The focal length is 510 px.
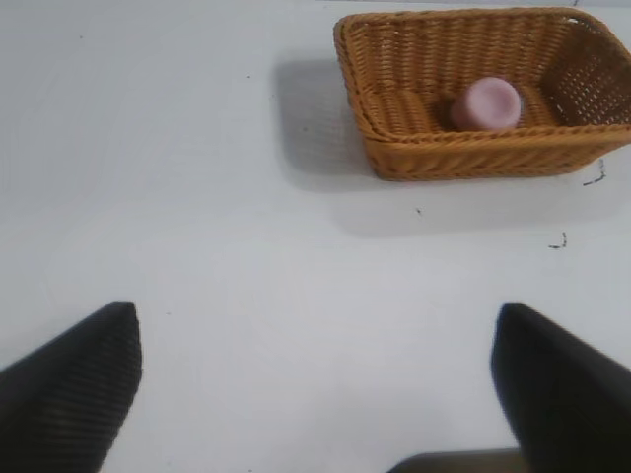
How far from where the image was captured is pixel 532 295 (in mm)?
384

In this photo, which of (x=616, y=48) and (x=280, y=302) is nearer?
(x=280, y=302)

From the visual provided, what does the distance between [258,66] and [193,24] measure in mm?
95

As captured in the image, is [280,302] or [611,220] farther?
[611,220]

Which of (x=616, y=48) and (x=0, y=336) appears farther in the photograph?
(x=616, y=48)

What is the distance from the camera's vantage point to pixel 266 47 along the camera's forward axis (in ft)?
1.755

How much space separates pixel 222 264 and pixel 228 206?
0.179ft

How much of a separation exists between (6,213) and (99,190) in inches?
2.66

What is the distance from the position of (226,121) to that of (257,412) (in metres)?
0.262

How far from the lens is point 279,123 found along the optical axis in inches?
18.57

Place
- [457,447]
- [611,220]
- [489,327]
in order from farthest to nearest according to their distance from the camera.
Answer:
[611,220] > [489,327] > [457,447]

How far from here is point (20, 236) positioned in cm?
38.2

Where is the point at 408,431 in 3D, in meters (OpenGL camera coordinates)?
(0.054, -0.130, -0.319)

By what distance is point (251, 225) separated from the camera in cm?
40.1

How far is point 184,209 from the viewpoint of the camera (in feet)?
1.331

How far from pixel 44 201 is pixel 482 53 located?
0.406 meters

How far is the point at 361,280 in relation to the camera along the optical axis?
1.242 feet

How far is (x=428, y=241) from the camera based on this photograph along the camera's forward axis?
1.322ft

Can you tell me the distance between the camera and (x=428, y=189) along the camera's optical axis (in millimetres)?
433

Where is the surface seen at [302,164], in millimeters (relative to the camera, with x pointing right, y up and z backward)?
(-17, 52, -444)

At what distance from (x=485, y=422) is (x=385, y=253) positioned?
135 mm

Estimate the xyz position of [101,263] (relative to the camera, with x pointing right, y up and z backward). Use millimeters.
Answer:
(-161, -29, -373)

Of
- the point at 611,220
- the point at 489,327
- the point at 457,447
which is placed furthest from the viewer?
the point at 611,220
